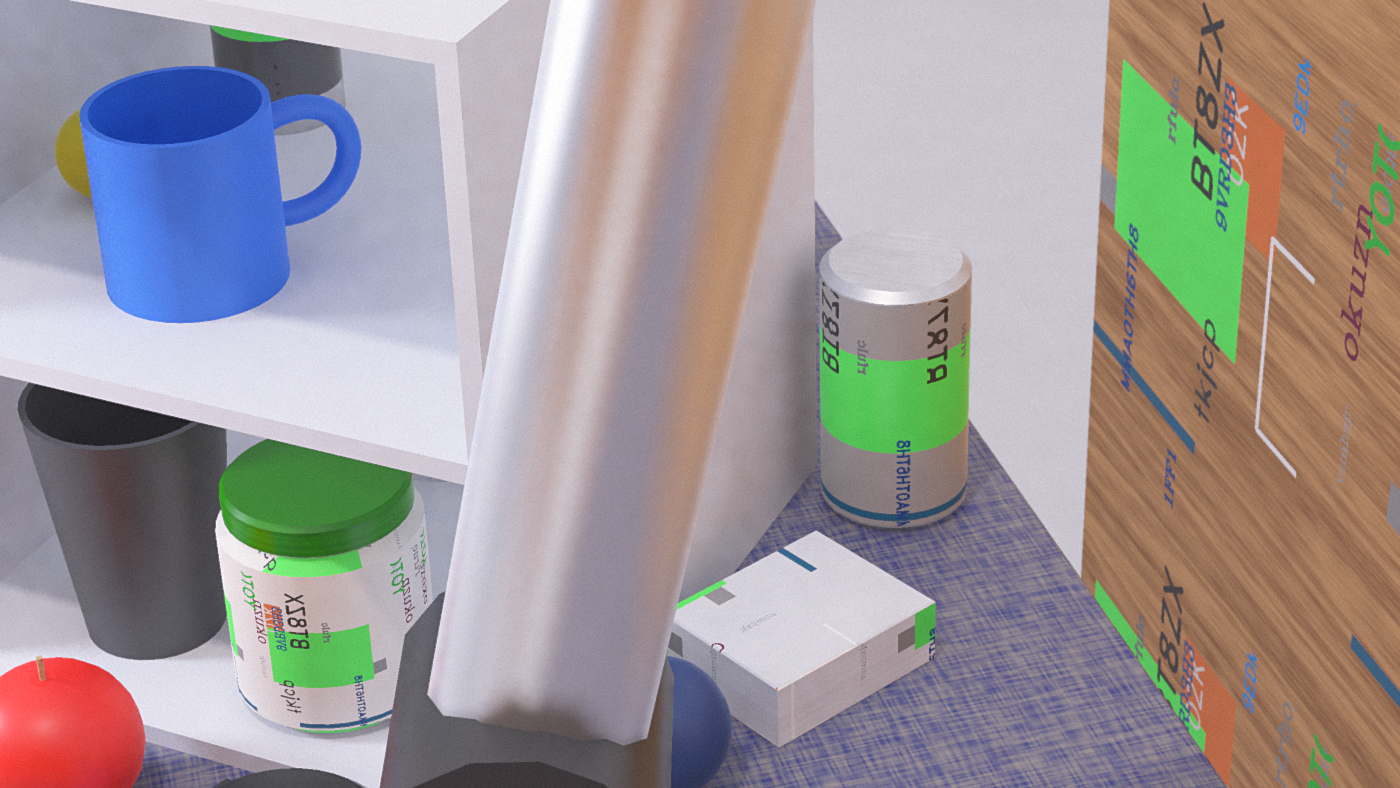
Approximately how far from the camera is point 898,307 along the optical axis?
121.6cm

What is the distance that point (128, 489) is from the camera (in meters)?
1.142

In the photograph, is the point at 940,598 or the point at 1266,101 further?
the point at 1266,101

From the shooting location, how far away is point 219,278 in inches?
43.36

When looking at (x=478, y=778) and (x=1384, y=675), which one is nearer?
(x=478, y=778)

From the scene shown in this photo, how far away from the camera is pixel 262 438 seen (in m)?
1.345

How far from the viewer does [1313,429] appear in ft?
4.689

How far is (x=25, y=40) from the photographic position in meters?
1.191

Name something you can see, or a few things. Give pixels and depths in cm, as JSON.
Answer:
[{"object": "jar", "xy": [320, 583], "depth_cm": 110.7}, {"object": "can", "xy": [894, 377], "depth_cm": 123.4}]

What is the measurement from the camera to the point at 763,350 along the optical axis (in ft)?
4.052

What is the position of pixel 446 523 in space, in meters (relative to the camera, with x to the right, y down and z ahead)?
(-0.113, 0.058, 1.279)

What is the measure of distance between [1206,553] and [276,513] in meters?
0.658

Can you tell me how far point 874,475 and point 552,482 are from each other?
0.511 m

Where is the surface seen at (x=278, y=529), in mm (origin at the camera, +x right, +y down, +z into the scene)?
(-162, 52, 1101)

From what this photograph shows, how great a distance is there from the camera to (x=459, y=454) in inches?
40.22

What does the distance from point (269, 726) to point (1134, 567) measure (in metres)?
0.696

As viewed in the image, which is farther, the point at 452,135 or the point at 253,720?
the point at 253,720

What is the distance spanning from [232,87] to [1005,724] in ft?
1.311
